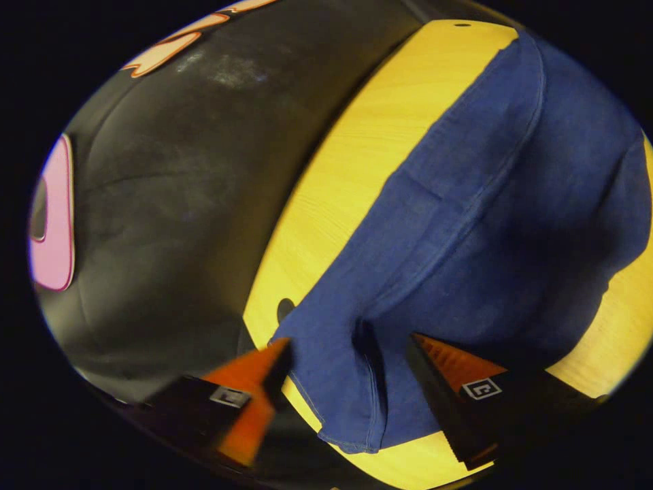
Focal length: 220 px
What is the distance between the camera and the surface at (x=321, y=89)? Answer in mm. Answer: Approximately 286 mm
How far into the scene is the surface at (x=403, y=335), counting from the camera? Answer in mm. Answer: Approximately 153 mm
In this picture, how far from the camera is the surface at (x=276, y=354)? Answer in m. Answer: Approximately 0.110 m
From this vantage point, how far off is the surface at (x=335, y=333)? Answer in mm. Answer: Approximately 217 mm
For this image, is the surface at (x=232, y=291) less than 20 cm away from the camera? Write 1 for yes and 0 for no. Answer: 0
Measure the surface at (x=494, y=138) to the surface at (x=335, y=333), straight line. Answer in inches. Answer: Approximately 10.5 in
